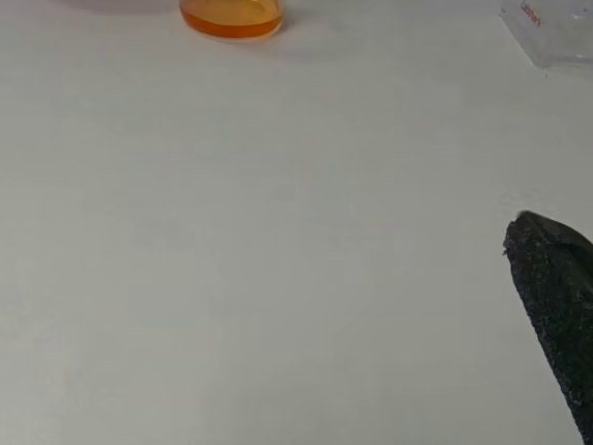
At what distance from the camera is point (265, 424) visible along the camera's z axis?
0.24 metres

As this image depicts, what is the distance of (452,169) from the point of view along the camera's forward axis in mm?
381

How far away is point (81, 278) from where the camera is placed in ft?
0.92

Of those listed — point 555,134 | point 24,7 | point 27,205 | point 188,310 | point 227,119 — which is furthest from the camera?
point 24,7

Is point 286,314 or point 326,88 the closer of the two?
point 286,314

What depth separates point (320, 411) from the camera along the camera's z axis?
0.25 m

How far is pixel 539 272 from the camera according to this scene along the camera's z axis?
11.9 centimetres

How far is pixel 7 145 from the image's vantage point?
34.2 cm

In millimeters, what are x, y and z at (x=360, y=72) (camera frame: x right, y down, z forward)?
(39, -96, 447)

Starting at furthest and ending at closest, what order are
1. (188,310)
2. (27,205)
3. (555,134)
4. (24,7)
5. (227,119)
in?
(24,7) > (555,134) > (227,119) > (27,205) > (188,310)

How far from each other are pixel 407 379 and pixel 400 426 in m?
0.02

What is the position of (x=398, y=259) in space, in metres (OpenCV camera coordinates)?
(0.046, 0.018, 0.320)

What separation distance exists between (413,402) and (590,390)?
6.49 inches

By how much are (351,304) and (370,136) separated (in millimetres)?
131

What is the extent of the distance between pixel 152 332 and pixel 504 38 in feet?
1.17

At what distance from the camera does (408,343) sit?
28.2 cm

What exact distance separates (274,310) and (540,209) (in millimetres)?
161

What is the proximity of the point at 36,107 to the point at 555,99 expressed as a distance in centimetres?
31.8

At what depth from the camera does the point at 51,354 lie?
0.814 ft

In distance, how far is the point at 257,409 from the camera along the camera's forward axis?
24.6cm

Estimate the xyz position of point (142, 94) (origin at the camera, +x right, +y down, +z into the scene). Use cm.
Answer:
(-9.3, -7.7, 39.6)

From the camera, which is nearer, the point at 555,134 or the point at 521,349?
the point at 521,349

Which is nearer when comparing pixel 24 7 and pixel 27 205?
pixel 27 205
